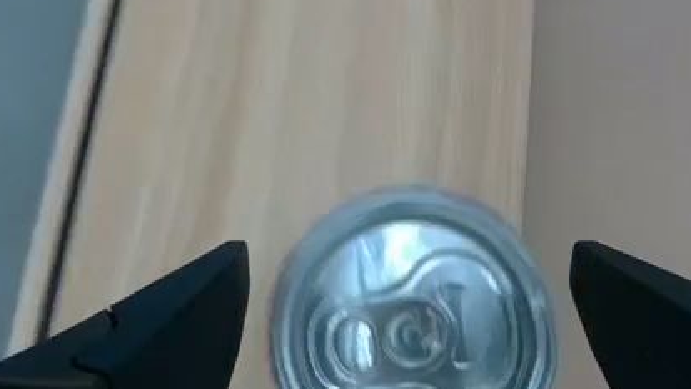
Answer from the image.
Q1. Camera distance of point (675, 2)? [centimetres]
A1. 27.0 cm from the camera.

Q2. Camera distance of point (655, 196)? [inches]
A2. I'd say 10.1 in.

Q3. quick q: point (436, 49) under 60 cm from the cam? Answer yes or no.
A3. yes

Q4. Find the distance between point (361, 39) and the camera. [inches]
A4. Point (361, 39) sits about 9.3 in away.

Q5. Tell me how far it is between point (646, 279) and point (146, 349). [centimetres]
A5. About 7.5 cm.

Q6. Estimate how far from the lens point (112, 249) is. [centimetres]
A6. 22.3 cm, roughly.

